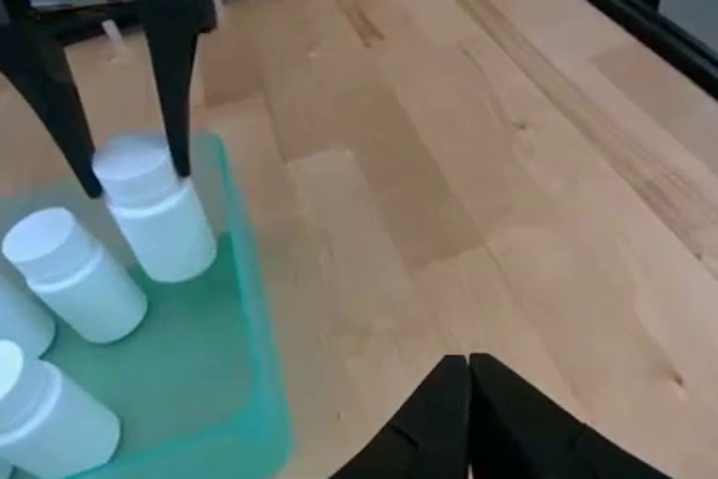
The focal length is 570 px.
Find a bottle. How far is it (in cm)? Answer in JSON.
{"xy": [152, 201], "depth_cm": 25.8}
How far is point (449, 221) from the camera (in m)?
0.334
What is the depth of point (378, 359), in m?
0.284
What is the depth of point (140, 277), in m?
0.341
